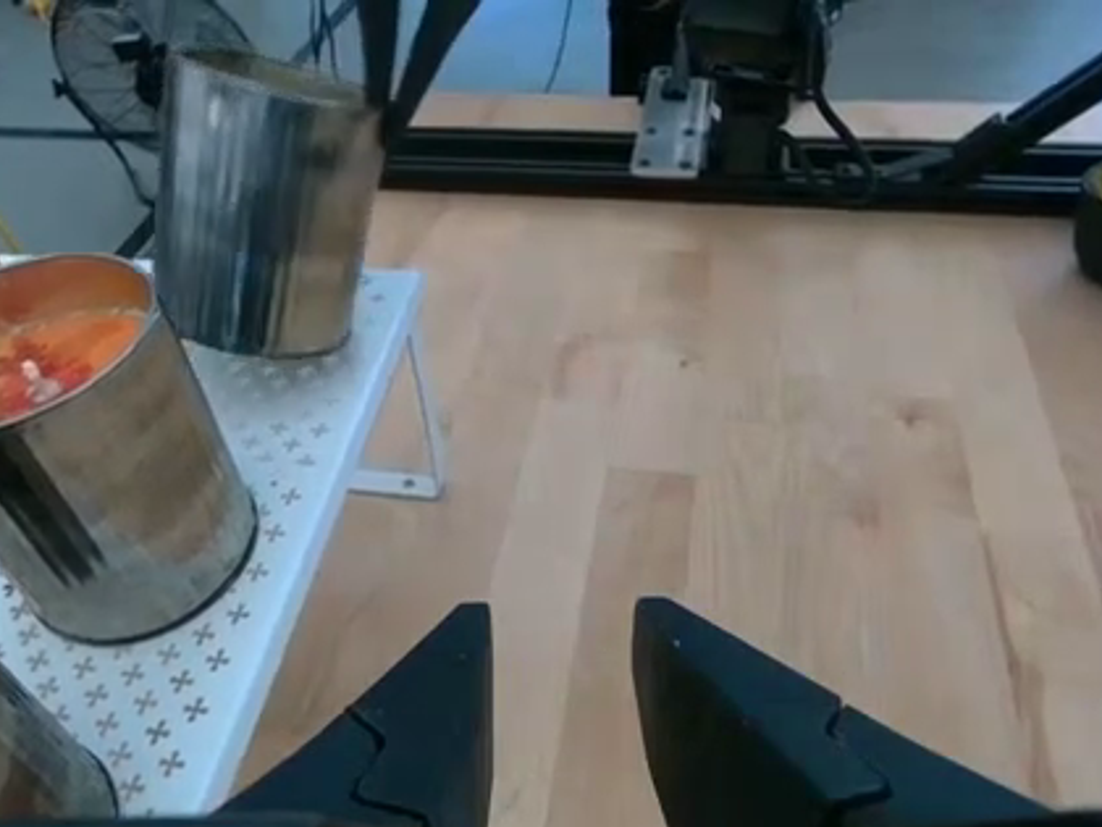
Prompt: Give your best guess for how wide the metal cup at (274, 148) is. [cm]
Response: roughly 7 cm

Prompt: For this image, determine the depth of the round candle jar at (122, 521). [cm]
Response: roughly 22 cm

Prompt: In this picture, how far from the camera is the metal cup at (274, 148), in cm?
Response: roughly 26 cm

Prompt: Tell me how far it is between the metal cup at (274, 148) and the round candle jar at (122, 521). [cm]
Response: roughly 13 cm

